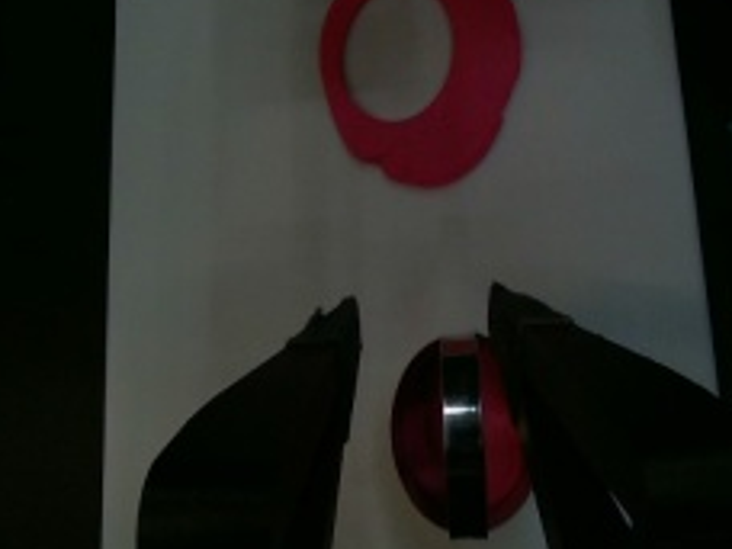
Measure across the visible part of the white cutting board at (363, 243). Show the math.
Actual size ≈ 27.0 cm
Endpoints: (113, 243), (695, 243)
Apparent size = 695 − 113 = 582 px
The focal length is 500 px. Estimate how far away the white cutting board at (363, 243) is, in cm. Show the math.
Depth = focal length × actual size ÷ apparent size = 500 × 27.0 ÷ 582 = 23.2 cm
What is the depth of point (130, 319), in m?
0.24
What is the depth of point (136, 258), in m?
0.24
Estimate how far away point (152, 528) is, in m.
0.07
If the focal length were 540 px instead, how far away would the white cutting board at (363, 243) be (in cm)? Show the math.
Depth = focal length × actual size ÷ apparent size = 540 × 27.0 ÷ 582 = 25.1 cm
